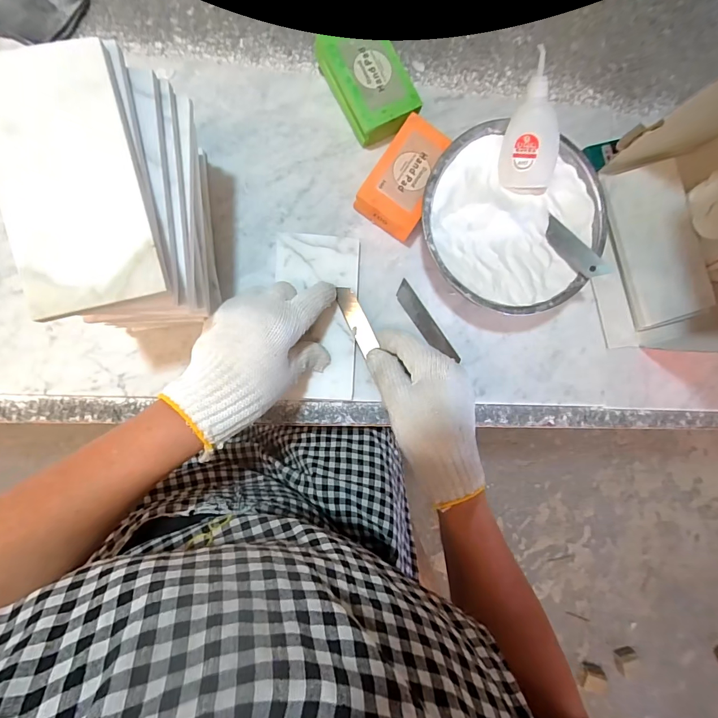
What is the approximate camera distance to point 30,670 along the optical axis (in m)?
0.144

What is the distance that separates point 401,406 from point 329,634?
0.548ft

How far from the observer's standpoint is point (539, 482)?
1254 mm

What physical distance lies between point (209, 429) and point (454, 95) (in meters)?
0.388

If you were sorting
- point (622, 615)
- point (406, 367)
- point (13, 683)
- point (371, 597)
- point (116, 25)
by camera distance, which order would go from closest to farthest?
point (13, 683) → point (371, 597) → point (406, 367) → point (116, 25) → point (622, 615)

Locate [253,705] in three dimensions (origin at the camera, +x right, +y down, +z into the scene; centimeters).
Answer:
(-3.5, 11.5, 13.2)

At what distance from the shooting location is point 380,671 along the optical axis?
16.2 cm

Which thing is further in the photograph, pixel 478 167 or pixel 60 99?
pixel 478 167

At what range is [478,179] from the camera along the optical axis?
354 mm

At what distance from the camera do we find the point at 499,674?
0.715ft

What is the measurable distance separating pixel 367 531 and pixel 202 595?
24.7 centimetres

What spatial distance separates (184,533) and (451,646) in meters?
0.180

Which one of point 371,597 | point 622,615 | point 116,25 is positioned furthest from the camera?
point 622,615

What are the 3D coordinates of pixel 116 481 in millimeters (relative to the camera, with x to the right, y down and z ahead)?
(-153, 77, 250)

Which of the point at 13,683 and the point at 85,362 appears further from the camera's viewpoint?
the point at 85,362

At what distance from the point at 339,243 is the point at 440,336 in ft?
0.428

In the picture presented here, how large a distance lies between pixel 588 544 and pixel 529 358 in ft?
3.926

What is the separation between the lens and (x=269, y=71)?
375mm

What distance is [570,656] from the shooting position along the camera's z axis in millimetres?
1278

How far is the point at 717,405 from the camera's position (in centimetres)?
42.8

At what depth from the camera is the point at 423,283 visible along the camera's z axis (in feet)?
1.263

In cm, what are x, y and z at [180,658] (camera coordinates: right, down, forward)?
(-6.6, 11.0, 14.5)

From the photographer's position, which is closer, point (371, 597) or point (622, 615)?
point (371, 597)
